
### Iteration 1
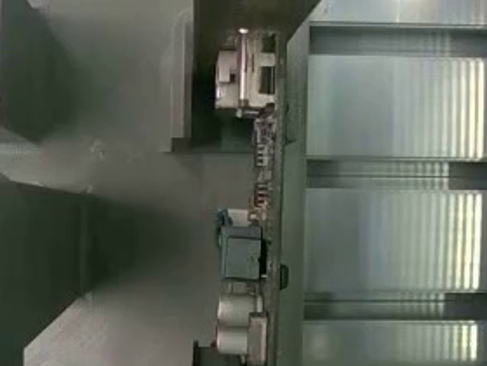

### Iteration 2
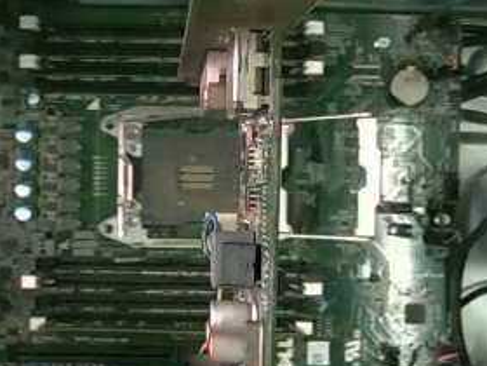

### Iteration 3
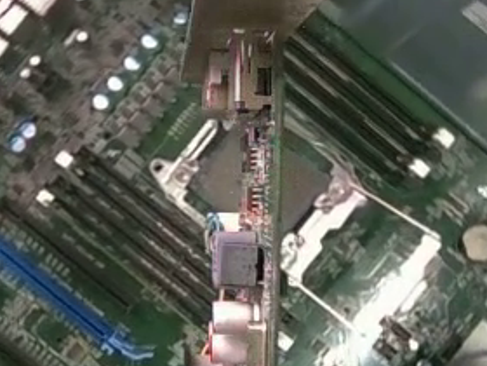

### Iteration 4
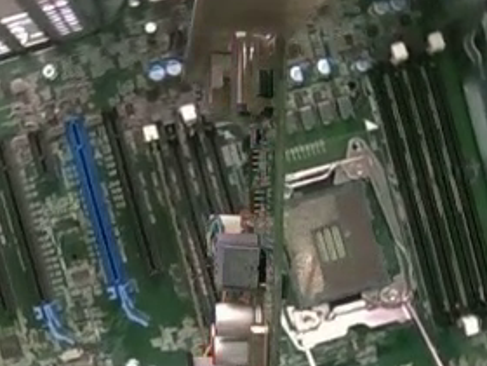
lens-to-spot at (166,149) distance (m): 0.366
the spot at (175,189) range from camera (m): 0.366
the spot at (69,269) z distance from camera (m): 0.361
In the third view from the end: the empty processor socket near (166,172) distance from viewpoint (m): 0.366
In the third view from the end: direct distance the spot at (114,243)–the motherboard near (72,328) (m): 0.051
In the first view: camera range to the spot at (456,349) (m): 0.211
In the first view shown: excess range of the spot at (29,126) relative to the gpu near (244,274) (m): 0.052
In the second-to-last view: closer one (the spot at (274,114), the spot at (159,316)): spot at (274,114)
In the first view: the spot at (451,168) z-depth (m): 0.212
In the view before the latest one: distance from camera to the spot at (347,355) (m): 0.372
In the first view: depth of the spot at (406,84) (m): 0.212
